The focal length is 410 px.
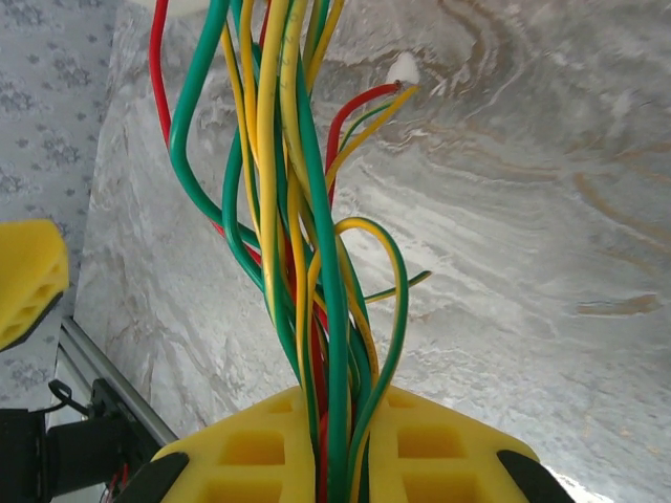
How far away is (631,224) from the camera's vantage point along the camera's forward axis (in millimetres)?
139

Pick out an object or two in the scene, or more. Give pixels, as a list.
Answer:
- cables (304,241)

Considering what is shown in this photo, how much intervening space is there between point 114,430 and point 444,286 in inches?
15.03

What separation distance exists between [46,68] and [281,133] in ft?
2.237

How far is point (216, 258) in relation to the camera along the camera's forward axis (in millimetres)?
327

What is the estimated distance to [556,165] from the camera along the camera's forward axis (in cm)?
15.8

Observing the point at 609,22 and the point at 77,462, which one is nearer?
the point at 609,22

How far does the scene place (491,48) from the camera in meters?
0.179

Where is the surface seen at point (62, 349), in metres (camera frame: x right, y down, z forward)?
(-0.421, 0.150, 0.622)

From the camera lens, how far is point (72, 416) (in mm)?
515

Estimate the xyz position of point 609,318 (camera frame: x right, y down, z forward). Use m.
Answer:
(0.095, 0.023, 0.142)

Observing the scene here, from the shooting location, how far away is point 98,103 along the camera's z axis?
2.048 ft

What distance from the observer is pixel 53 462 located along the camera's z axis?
35.6cm

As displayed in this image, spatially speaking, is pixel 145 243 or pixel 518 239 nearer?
pixel 518 239

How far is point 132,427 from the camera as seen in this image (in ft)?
1.307

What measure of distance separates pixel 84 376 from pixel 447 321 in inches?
21.13

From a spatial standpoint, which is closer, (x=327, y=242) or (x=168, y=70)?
(x=327, y=242)

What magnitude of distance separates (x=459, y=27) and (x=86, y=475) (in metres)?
0.461
